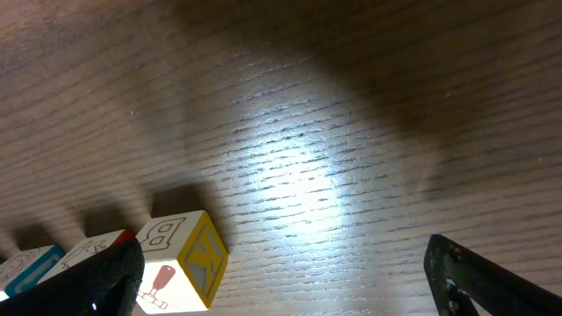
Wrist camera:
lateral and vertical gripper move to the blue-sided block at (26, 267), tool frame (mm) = 127 to the left, then 38 down
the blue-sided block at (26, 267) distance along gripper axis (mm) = 33
